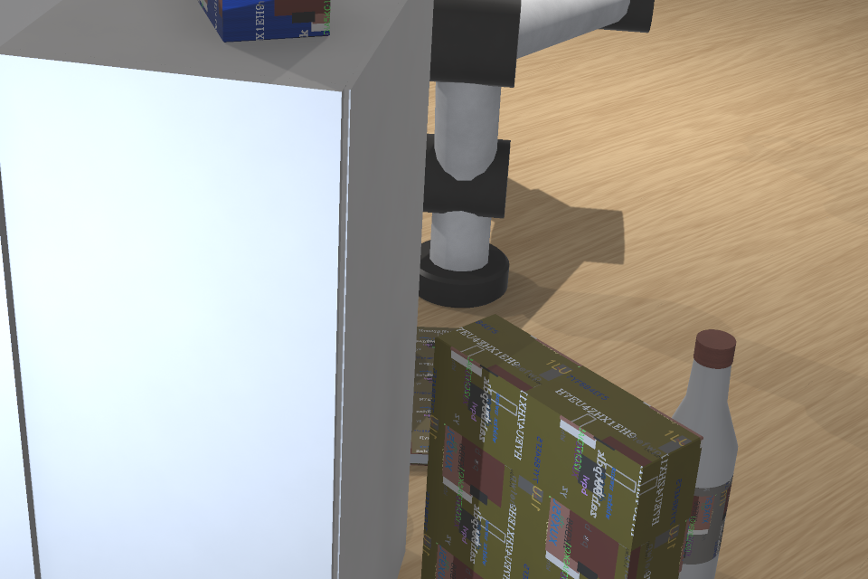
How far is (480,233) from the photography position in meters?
1.589

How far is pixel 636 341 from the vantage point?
1558mm

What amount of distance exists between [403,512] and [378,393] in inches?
9.37

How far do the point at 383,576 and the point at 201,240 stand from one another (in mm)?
404

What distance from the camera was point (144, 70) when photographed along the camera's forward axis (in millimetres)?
766

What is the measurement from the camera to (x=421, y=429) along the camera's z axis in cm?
136.7

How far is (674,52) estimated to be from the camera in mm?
2392

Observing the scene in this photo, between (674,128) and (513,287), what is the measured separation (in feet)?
1.853

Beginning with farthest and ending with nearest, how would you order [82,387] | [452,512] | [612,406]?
[452,512]
[612,406]
[82,387]

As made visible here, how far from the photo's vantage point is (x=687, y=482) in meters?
0.933

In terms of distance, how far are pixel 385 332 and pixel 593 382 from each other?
0.466ft

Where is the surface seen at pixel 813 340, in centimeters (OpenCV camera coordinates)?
(40.9, 5.5, 157.8)

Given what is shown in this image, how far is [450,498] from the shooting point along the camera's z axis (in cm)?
105.6

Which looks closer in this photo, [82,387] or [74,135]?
[74,135]

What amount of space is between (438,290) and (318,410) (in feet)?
2.466

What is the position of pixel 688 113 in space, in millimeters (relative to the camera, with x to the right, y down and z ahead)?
(374, -259, 2152)

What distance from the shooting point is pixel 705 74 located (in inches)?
90.71

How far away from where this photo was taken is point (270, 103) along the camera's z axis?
2.502ft

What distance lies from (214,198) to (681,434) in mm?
335

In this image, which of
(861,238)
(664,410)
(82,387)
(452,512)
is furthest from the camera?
(861,238)

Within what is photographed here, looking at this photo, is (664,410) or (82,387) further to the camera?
(664,410)

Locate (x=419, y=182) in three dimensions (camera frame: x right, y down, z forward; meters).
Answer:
(-0.011, -0.076, 1.041)
